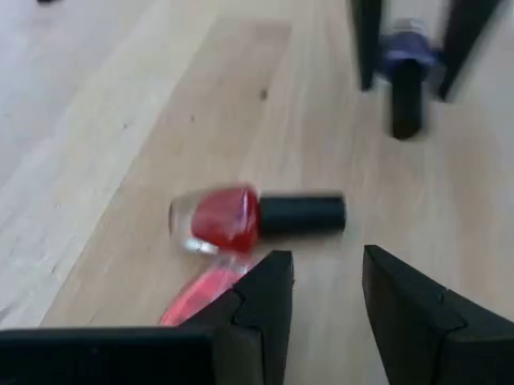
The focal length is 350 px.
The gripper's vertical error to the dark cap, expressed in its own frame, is 0.5 cm up.
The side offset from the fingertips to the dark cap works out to 1.0 cm to the left.
